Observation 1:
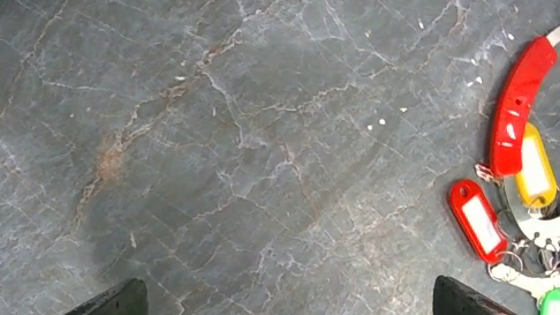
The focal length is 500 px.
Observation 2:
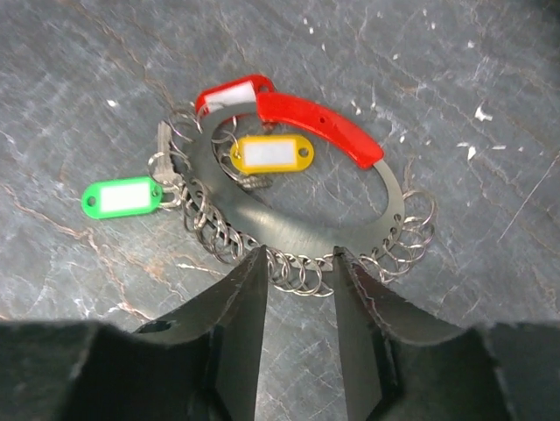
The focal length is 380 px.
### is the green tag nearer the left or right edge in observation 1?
right

